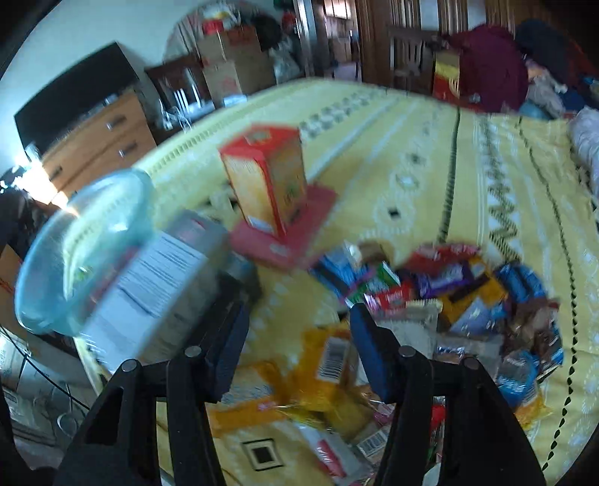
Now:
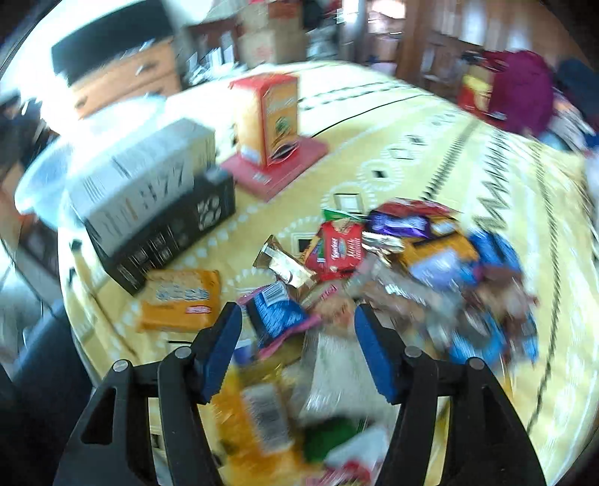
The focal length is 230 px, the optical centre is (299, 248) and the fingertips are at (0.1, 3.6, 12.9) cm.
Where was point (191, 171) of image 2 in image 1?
[214, 278]
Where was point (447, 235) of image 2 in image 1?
[478, 279]
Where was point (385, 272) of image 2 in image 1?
[434, 334]
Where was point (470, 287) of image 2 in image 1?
[503, 321]
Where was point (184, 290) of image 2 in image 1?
[248, 389]
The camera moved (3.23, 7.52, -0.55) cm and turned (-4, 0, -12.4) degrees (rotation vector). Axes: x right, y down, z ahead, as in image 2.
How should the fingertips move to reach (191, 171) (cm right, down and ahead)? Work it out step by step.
Match in image 1: (214, 278)
Lens distortion: too large to triangulate
Estimated depth ~ 21.8 cm
Right of the camera ~ -11.5 cm
Down from the camera ~ -8.3 cm
Offset = (right, down, depth) - fingertips = (-11.5, -8.3, 21.8) - (0.1, 3.6, 12.9) = (-11.6, -11.9, 8.9) cm
Between the fingers? no
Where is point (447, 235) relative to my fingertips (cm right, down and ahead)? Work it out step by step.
Match in image 1: (478, 279)
Lens distortion: too large to triangulate
Estimated depth ~ 19.6 cm
Right of the camera ~ 14.9 cm
Down from the camera ~ -1.3 cm
Offset = (right, down, depth) - fingertips = (14.9, -1.3, 19.6) - (0.1, 3.6, 12.9) = (14.8, -4.9, 6.7) cm
Between the fingers? no
